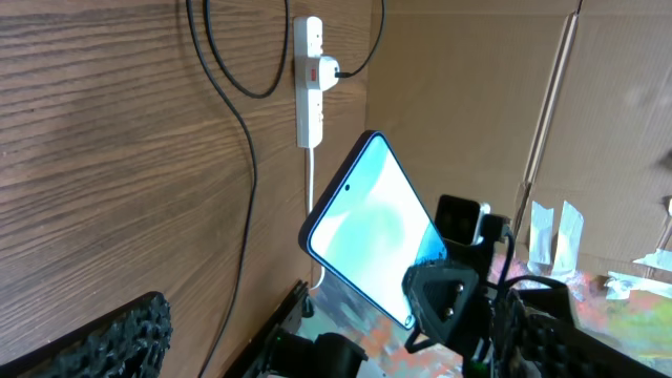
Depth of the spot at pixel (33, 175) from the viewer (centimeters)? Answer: 23.2 cm.
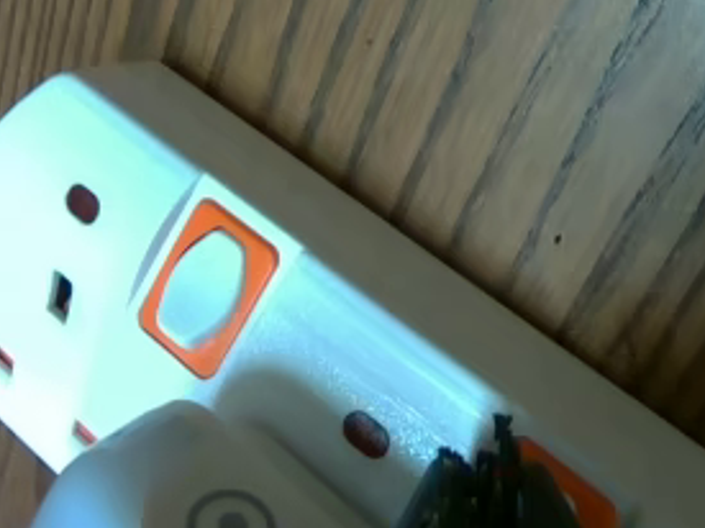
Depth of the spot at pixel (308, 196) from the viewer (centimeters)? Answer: 12.5 cm.
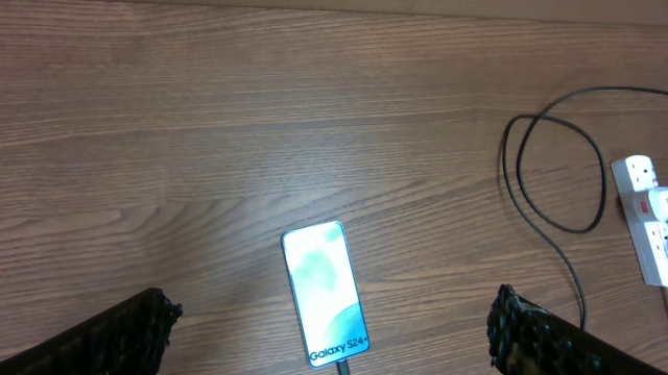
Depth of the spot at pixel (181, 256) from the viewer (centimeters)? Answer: 37.6 cm.
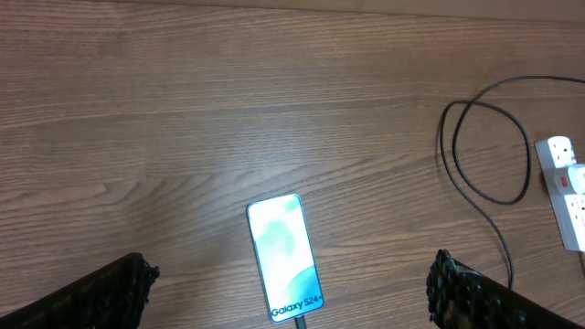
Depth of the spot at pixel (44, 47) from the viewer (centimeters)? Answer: 37.8 cm.
